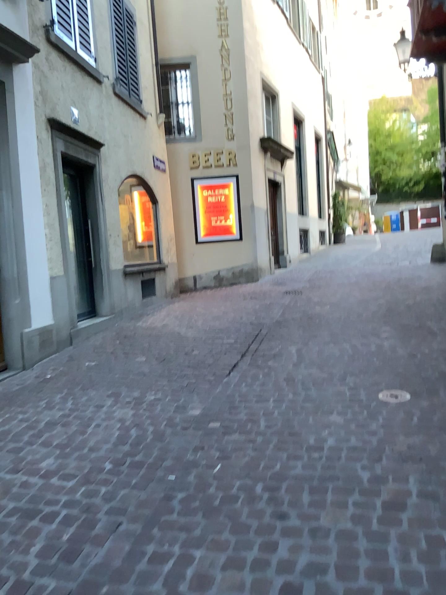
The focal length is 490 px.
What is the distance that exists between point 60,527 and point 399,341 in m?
3.27

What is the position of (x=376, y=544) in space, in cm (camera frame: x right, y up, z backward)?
(59, -97, -189)

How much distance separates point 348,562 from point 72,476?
1.50 m

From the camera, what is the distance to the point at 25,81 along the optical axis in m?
4.44

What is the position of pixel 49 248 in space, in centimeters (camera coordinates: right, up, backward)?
(-175, 43, -500)

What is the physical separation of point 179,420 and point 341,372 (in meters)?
1.44

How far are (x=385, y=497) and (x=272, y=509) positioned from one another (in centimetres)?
51

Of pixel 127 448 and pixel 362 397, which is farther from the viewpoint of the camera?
pixel 362 397

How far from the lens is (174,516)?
2221 mm

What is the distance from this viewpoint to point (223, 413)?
3.36 metres

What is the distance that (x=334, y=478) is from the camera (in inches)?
94.3

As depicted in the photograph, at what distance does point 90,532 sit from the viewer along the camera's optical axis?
2.14 meters

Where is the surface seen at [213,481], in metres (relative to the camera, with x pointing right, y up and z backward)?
(-0.04, -0.96, -2.49)

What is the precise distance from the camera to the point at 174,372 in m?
4.34

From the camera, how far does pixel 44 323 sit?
190 inches

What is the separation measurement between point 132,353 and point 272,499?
9.33 ft

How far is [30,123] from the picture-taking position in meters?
4.51

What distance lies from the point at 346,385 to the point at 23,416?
232cm

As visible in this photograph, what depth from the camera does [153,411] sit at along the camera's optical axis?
3486mm
